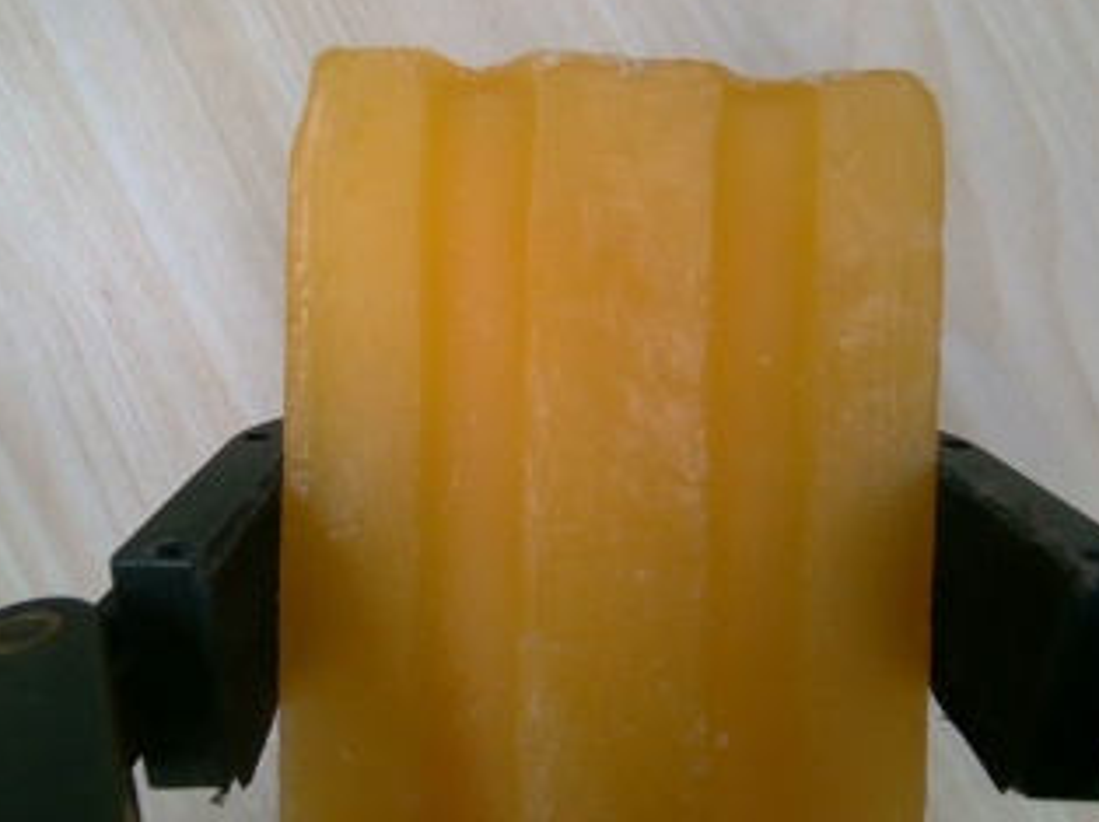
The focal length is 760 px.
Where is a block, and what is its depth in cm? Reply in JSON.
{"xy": [614, 456], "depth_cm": 7.3}
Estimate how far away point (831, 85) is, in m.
0.07
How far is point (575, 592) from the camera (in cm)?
7.3
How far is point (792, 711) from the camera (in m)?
0.07
